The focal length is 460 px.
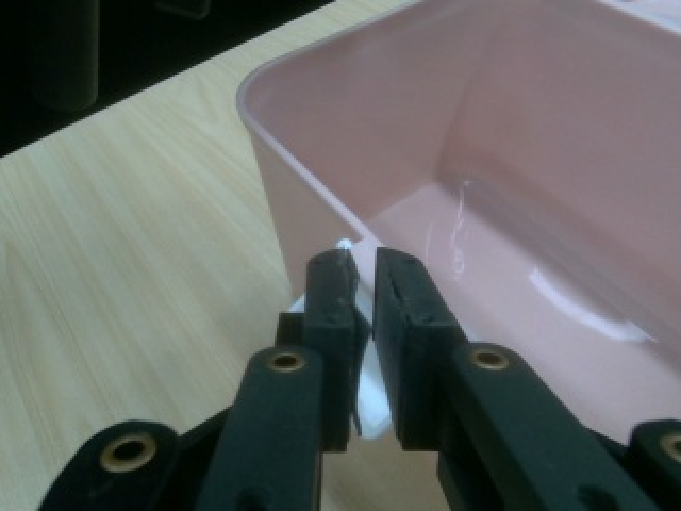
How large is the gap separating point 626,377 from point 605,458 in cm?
21.0

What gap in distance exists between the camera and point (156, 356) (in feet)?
0.81

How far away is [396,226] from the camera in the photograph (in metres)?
0.29

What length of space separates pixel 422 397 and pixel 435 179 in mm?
247

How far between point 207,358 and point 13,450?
0.336 ft

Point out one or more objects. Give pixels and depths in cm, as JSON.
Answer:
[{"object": "white label", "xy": [369, 411], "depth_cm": 9.9}]

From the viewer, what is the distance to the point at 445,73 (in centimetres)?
24.5

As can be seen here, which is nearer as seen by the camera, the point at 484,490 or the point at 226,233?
the point at 484,490

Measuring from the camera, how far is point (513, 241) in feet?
0.91

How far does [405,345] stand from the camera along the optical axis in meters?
0.08

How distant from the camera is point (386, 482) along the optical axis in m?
0.20

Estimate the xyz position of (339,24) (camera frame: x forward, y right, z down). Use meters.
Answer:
(0.432, -0.001, -0.216)

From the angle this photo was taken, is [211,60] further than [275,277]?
Yes

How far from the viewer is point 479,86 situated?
10.31 inches

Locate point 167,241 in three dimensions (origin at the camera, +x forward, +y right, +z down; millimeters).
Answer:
(292, -112, -9)

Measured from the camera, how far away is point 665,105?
197 millimetres

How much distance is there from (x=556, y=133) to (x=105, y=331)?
27.0 cm

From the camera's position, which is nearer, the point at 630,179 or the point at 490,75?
the point at 630,179
